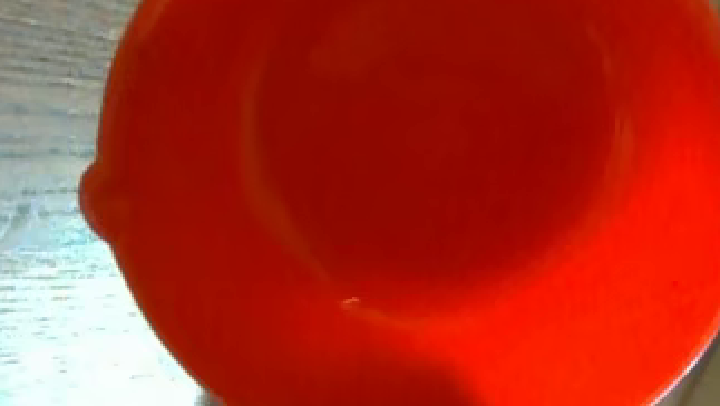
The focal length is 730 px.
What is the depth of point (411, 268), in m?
0.095
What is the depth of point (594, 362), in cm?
8.9
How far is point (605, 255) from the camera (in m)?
0.094
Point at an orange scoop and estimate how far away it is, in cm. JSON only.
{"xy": [426, 206], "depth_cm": 9.4}
